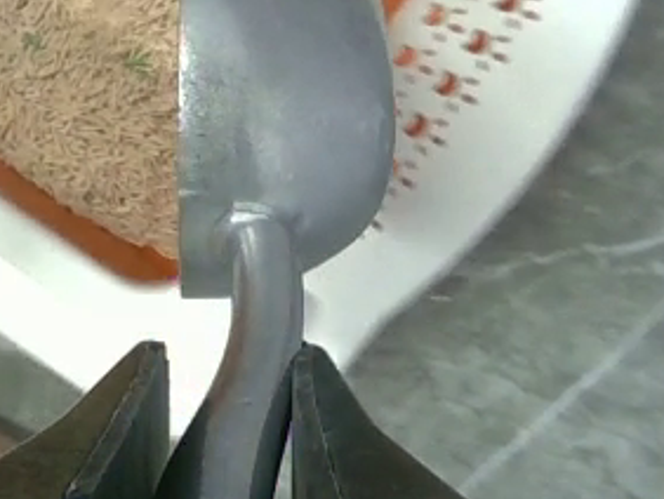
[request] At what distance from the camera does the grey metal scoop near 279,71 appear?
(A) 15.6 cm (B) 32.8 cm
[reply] (A)
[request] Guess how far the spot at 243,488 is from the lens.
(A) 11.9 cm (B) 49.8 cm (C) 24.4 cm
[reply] (A)
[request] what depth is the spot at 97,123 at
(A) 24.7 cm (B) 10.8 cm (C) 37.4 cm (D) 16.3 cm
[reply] (C)
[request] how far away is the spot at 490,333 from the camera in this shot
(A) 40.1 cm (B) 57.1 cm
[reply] (A)
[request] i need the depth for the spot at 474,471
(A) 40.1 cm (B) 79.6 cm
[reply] (A)
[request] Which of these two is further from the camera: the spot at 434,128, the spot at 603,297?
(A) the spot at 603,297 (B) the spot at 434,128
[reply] (A)
